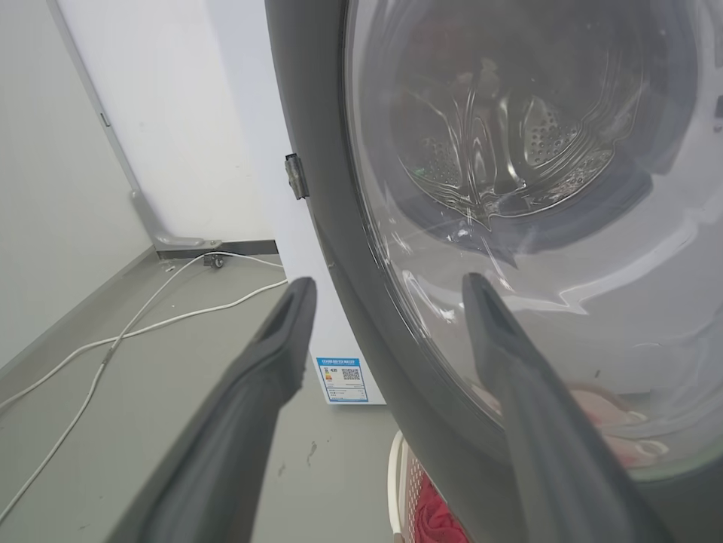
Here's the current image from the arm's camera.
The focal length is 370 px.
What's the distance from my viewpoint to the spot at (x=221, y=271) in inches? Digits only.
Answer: 46.8
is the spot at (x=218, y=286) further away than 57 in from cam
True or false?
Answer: False
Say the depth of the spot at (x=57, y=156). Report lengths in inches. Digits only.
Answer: 37.1
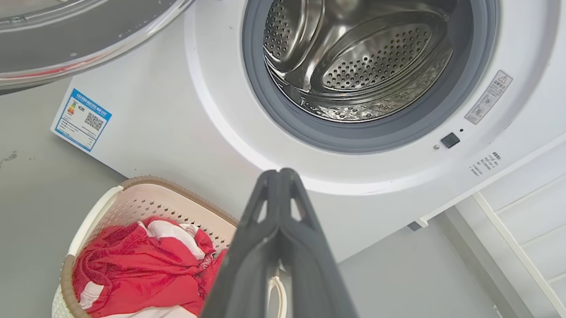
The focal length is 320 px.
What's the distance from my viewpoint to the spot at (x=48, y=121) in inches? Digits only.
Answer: 24.0
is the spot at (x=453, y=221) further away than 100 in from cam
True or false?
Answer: False
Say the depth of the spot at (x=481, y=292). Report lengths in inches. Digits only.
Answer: 58.6
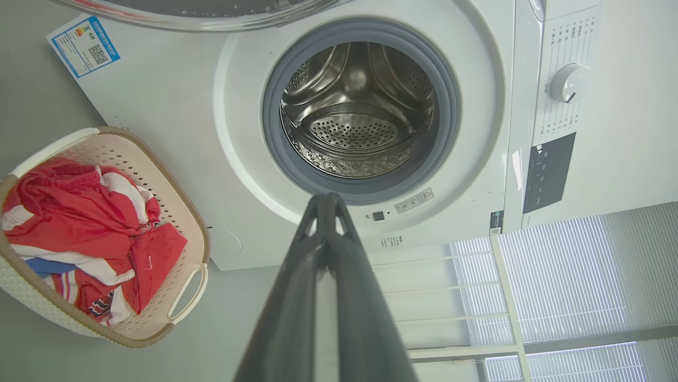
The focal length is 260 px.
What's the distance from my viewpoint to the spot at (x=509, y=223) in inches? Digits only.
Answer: 21.3
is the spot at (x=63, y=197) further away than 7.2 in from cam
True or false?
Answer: True
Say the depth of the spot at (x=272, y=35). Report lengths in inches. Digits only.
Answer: 15.2
